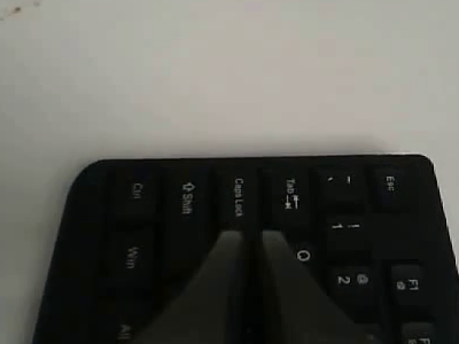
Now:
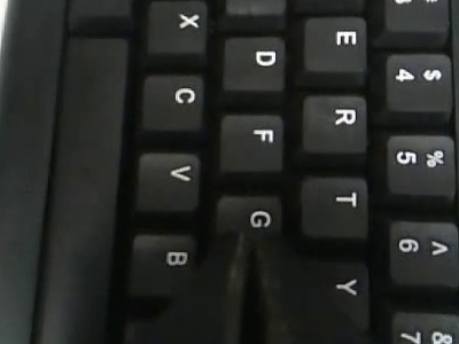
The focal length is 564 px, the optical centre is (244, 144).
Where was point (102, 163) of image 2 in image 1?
out of view
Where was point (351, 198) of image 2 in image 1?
out of view
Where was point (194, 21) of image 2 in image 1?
out of view
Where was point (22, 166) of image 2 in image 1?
out of view
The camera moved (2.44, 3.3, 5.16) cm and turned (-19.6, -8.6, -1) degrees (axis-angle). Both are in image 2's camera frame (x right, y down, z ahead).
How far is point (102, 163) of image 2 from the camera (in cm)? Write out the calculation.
In image 1: out of view, so can't triangulate
Depth by eye ≈ 13.1 cm
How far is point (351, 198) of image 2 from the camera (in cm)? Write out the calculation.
In image 1: out of view, so can't triangulate
Depth by eye ≈ 12.3 cm
